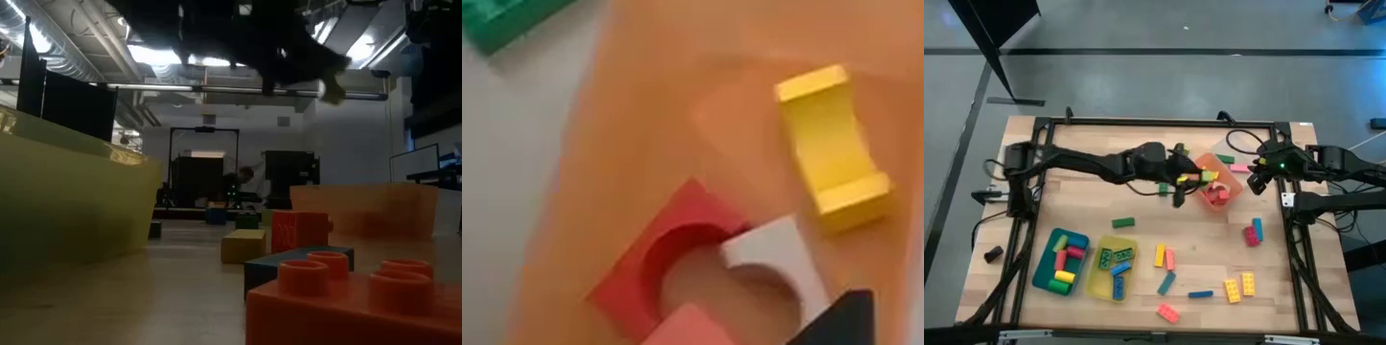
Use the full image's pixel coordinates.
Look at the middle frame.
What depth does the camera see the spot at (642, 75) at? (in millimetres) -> around 336 millimetres
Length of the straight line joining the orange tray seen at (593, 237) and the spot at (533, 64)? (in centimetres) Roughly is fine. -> around 11 centimetres
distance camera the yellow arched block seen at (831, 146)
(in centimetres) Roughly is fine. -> around 30 centimetres
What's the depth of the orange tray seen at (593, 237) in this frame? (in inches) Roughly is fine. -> around 12 inches
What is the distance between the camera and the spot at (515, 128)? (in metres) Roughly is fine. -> around 0.37 metres
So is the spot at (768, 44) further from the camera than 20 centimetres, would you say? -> yep
